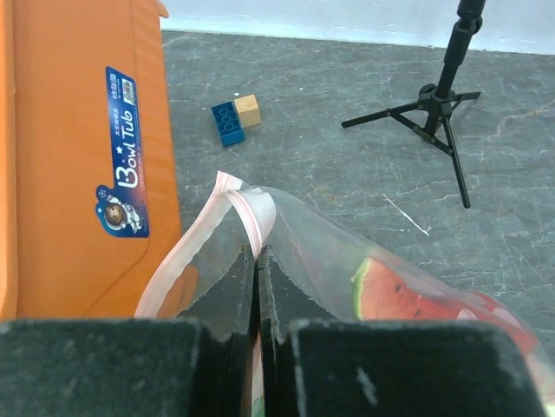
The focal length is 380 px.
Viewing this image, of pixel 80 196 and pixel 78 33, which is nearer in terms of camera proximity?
pixel 80 196

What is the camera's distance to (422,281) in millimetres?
378

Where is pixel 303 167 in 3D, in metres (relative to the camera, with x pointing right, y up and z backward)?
(0.032, 0.052, -0.480)

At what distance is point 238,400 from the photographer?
0.062 metres

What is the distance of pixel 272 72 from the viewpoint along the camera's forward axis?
1.932 feet

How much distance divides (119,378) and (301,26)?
0.690m

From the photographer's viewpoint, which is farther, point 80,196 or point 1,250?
point 80,196

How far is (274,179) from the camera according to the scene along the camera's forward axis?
474 mm

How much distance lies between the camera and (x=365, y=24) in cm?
61.0

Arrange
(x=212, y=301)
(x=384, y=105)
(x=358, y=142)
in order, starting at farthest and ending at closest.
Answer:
1. (x=384, y=105)
2. (x=358, y=142)
3. (x=212, y=301)

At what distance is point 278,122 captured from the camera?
528mm

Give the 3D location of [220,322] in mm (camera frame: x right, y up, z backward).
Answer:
(-12, -23, -76)

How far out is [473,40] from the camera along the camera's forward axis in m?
0.575

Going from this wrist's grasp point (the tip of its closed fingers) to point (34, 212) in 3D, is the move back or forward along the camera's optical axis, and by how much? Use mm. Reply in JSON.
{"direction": "forward", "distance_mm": 31}

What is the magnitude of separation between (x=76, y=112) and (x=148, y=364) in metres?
0.230

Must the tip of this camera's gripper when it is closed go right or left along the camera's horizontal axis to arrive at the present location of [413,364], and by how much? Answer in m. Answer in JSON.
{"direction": "right", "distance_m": 0.020}

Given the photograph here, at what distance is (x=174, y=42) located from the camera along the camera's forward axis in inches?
26.16

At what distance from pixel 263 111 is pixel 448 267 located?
0.319 meters

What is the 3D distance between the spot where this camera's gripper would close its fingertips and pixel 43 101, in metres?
0.152

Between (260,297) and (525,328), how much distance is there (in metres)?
0.354

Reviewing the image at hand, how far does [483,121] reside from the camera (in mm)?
493

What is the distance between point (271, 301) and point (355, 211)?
361 millimetres

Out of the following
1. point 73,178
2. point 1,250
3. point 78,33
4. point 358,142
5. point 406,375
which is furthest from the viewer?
point 358,142

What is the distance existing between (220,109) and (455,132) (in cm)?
31.3

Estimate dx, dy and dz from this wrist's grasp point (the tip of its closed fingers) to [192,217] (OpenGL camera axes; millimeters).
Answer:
(-96, 6, -306)

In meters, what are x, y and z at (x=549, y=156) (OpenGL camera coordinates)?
(0.320, 0.061, -0.453)

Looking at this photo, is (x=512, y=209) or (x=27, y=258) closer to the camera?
(x=27, y=258)
